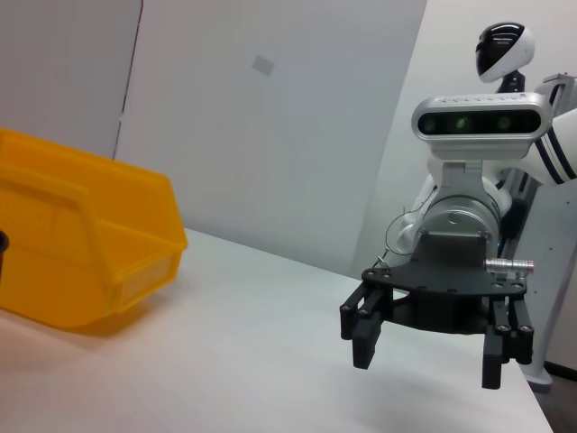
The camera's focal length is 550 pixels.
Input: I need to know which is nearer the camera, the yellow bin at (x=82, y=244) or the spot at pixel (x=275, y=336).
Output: the yellow bin at (x=82, y=244)
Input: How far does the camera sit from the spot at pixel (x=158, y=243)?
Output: about 526 mm
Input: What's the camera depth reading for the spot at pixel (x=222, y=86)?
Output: about 802 mm
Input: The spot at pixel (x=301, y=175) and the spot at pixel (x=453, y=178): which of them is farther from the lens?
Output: the spot at pixel (x=301, y=175)
